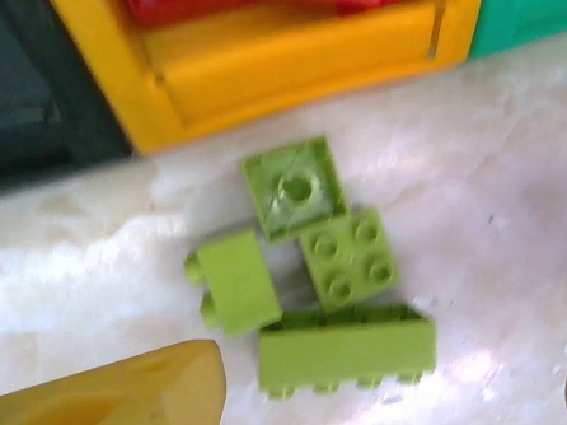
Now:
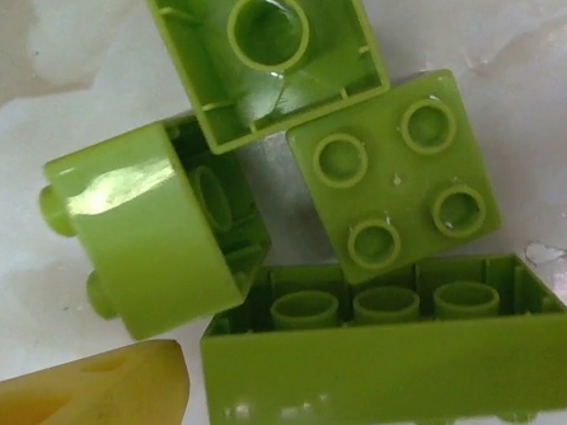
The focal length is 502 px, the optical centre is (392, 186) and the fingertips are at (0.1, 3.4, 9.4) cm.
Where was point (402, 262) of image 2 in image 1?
[353, 300]
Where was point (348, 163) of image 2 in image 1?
[330, 248]
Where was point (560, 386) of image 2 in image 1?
[429, 357]
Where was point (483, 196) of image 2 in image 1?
[391, 268]
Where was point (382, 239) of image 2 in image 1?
[344, 288]
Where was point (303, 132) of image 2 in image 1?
[309, 233]
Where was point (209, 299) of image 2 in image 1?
[265, 312]
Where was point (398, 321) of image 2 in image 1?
[350, 325]
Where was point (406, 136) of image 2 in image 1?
[358, 237]
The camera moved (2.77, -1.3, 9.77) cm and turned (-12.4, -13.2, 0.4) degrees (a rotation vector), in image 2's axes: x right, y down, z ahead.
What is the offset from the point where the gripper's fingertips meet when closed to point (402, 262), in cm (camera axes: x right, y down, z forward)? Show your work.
Match in image 1: (353, 300)
Lens distortion: small
With the camera's turn undone = (353, 300) rotated by (12.4, 13.2, -0.4) degrees = (470, 189)
Parallax in y = 189 - 262 = -73 px
Pixels from centre = 189 - 186 = 3 px
Depth = (focal length * move down - pixels from centre * move ahead) / parallax = (502 * (-1.3) - 3 * 9.77) / (-73) = (-652.6 - 29.31) / (-73) = -681.91 / (-73) = 9.3 cm
Right of the camera = (x - centre x) * depth / focal length = (402 - 392) * 9.3 / 502 = 0.2 cm
Down from the camera = (y - centre y) * depth / focal length = (262 - 186) * 9.3 / 502 = 1.4 cm
Offset = (right, down, depth) - fingertips = (0.2, 1.4, 9.3) - (0.1, 3.4, 9.4) = (0.1, -2.0, -0.1) cm
Between the fingers? no
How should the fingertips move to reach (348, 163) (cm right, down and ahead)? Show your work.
Match in image 1: (330, 248)
Lens distortion: small
With the camera's turn undone = (330, 248) rotated by (12.4, 13.2, -0.4) degrees = (447, 138)
Parallax in x = 447 - 348 = 99 px
Pixels from centre = 447 - 392 = 55 px
Depth = (focal length * move right - pixels from centre * move ahead) / parallax = (502 * 2.77 - 55 * 9.77) / 99 = (1390.54 - 537.35) / 99 = 853.19 / 99 = 8.6 cm
Right of the camera = (x - centre x) * depth / focal length = (348 - 392) * 8.6 / 502 = -0.8 cm
Down from the camera = (y - centre y) * depth / focal length = (163 - 186) * 8.6 / 502 = -0.4 cm
Offset = (right, down, depth) - fingertips = (-0.8, -0.4, 8.6) - (0.1, 3.4, 9.4) = (-0.9, -3.8, -0.8) cm
Between the fingers? no
